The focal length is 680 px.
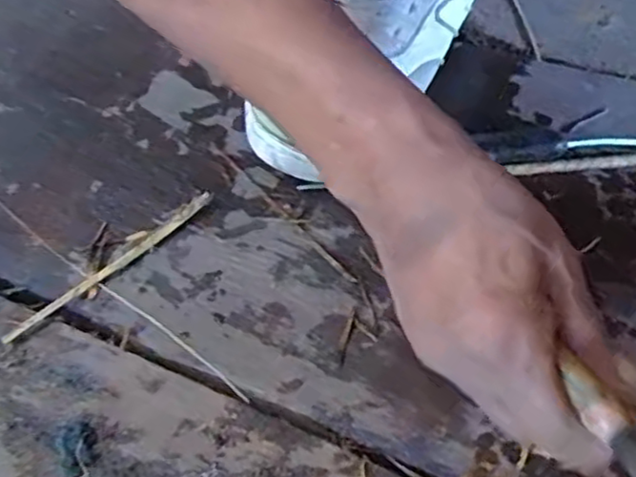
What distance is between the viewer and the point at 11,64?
43.8cm

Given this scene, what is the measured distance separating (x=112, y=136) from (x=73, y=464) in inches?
7.51

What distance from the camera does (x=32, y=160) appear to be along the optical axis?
0.395m

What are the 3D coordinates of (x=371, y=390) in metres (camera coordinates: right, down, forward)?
(0.024, 0.068, 0.306)

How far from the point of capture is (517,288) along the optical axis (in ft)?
0.745

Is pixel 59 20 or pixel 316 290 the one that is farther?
pixel 59 20

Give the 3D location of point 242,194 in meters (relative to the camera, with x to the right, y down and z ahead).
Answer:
(-0.041, -0.024, 0.370)

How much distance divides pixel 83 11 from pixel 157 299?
0.743ft

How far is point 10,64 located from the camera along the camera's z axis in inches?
17.24

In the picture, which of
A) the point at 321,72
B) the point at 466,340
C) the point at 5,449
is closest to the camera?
the point at 466,340

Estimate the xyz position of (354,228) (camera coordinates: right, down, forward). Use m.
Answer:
(0.019, -0.005, 0.353)

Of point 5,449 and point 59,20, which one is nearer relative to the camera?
point 5,449

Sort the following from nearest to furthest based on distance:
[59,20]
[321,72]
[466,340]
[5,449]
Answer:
[466,340] < [321,72] < [5,449] < [59,20]

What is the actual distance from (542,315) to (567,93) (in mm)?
212

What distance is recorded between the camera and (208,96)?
0.409m

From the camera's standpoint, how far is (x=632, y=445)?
0.211 meters

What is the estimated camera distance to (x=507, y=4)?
445 mm

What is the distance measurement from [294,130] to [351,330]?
0.104 m

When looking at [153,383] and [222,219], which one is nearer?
[153,383]

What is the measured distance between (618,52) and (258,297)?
26.8cm

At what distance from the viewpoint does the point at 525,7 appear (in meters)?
0.442

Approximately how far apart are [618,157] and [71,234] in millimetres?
291

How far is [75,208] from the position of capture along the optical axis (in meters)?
0.371
